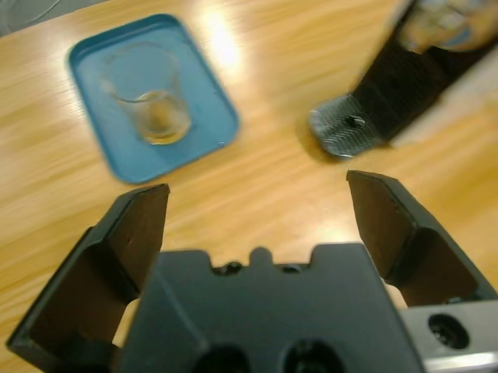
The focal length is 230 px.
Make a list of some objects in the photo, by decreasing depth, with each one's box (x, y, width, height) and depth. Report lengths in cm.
clear plastic cup: [102, 42, 89, 103]; 31.6 cm
blue plastic tray: [69, 14, 170, 169]; 30.7 cm

